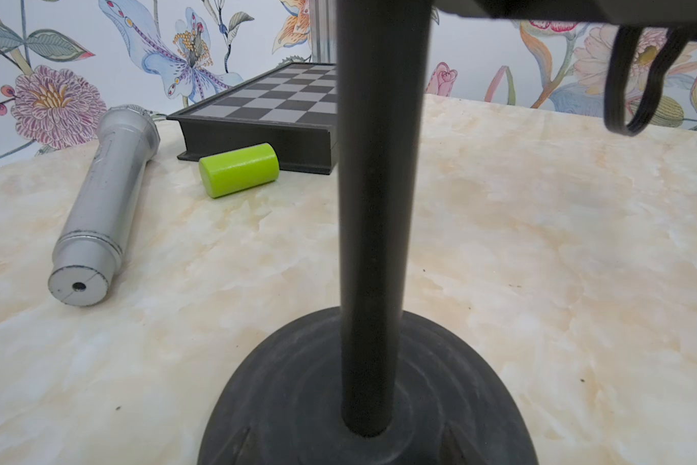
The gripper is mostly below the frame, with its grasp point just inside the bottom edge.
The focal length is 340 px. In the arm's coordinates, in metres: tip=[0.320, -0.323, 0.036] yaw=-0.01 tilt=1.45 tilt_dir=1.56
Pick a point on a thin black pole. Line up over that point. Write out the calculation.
Thin black pole: at (379, 50)
Where the gripper would land: (350, 444)
Offset right in the image ≈ 0.004 m
Offset up in the image ≈ 0.002 m
Image right, in the arm's axes = (cos(yaw), sin(yaw)) = (cos(-0.01), sin(-0.01)) = (1.000, -0.010)
Image up, in the arm's axes = (-sin(yaw), cos(yaw)) = (0.010, 1.000)
Move = offset right × image right + offset up × image up = 0.004 × (1.000, -0.010) + 0.002 × (0.010, 1.000) = (0.004, 0.002) m
Target = tip + move = (0.320, -0.323) + (0.004, 0.002) = (0.324, -0.321) m
Length of the move = √(0.004² + 0.002²) = 0.004 m
Lined up to begin with (within 0.02 m)? 0.004 < 0.02, so yes
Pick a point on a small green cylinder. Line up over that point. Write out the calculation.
Small green cylinder: at (234, 171)
Where the gripper would land: (350, 444)
Offset right in the image ≈ -0.090 m
Offset up in the image ≈ 0.204 m
Image right, in the arm's axes = (cos(yaw), sin(yaw)) = (cos(-0.01), sin(-0.01)) = (1.000, -0.010)
Image up, in the arm's axes = (-sin(yaw), cos(yaw)) = (0.010, 1.000)
Move = offset right × image right + offset up × image up = -0.090 × (1.000, -0.010) + 0.204 × (0.010, 1.000) = (-0.088, 0.205) m
Target = tip + move = (0.320, -0.323) + (-0.088, 0.205) = (0.232, -0.118) m
Length of the move = √((-0.088)² + 0.205²) = 0.223 m
Lined up to begin with (within 0.02 m)? 0.223 ≥ 0.02, so no
